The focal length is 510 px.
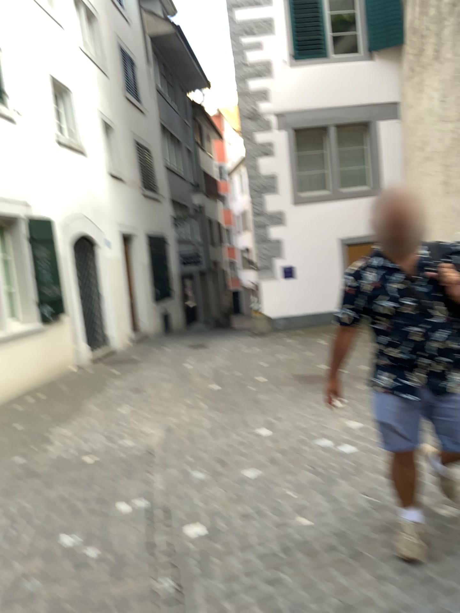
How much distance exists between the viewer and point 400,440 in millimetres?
2264

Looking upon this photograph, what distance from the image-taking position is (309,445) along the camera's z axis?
12.6 feet

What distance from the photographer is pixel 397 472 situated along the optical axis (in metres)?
3.02

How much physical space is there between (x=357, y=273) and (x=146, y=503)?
6.89 ft

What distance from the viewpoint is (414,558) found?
226cm

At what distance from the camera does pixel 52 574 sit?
8.46 ft

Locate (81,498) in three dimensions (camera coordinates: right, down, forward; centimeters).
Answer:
(-102, 138, 354)

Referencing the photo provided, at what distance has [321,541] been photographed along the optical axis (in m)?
2.54

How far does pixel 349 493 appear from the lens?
2.99 meters

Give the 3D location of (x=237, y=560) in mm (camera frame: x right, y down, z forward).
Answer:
(41, 1281, 2506)

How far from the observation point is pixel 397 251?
230 cm

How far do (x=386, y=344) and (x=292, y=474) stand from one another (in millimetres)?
1473

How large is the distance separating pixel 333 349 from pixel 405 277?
1.65 ft

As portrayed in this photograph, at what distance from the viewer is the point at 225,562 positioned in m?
2.51

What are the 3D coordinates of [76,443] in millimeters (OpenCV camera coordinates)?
(-1441, 1356, 4828)

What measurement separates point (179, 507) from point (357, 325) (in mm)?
1690
